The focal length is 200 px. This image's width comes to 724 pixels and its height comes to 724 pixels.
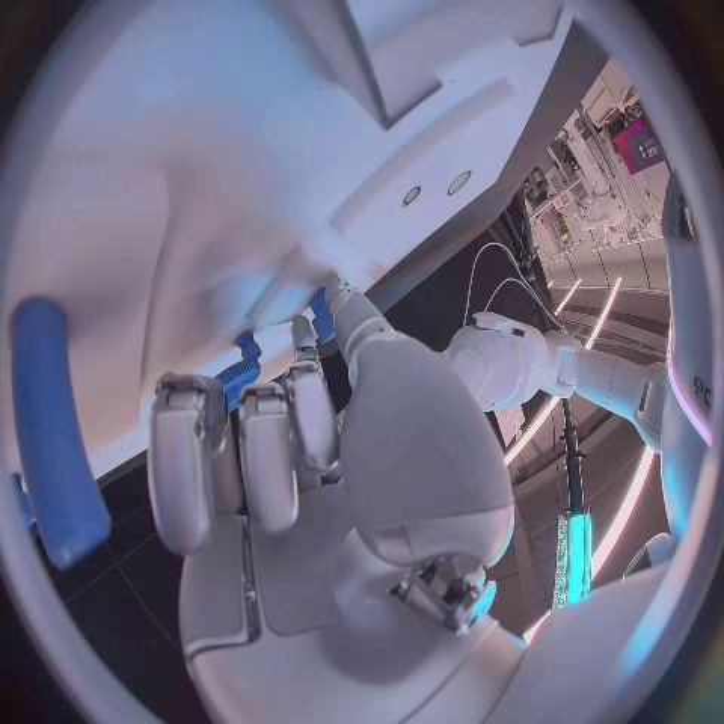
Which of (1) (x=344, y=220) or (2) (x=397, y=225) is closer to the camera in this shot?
(1) (x=344, y=220)

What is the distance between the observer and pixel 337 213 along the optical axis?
3.62 inches

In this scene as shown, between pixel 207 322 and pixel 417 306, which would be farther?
pixel 417 306

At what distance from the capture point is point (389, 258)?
182mm

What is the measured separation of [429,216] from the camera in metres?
0.147

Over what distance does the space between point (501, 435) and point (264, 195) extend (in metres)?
1.386

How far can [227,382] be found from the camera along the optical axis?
14.8 centimetres

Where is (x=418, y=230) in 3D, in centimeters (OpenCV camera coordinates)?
(5.6, -9.2, 16.0)

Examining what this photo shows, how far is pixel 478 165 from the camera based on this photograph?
0.357 feet

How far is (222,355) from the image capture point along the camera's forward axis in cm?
13.0

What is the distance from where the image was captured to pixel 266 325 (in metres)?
0.126

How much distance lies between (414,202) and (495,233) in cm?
66.1

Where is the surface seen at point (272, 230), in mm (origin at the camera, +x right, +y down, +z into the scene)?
(-34, -43, 74)

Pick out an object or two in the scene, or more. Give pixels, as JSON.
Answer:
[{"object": "long blue bar", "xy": [53, 439]}]

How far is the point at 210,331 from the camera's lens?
0.097 meters

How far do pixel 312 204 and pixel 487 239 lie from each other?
72.7 centimetres

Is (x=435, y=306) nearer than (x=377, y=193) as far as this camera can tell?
No

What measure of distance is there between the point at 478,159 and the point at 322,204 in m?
0.120
